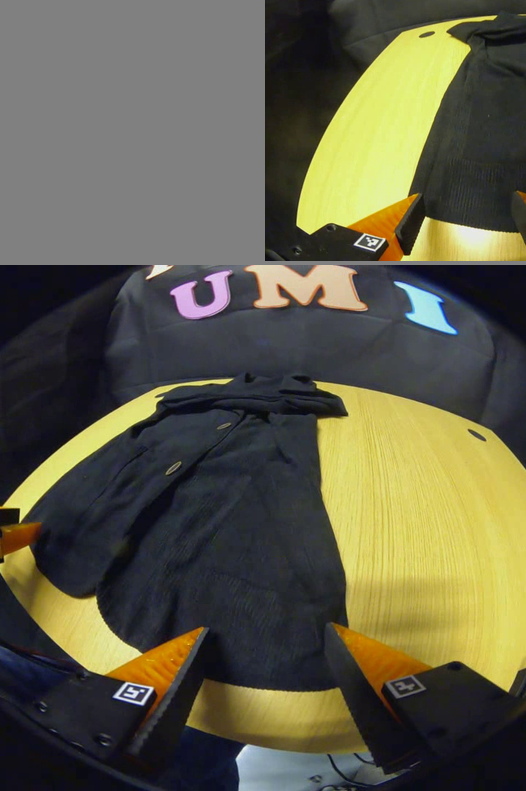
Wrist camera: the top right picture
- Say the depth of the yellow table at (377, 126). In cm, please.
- About 26.1 cm.
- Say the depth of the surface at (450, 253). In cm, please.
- About 11.5 cm.
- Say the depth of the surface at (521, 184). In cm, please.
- About 11.8 cm.
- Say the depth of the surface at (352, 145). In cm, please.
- About 26.0 cm.
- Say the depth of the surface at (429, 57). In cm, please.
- About 33.8 cm.
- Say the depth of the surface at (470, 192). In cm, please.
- About 14.0 cm.
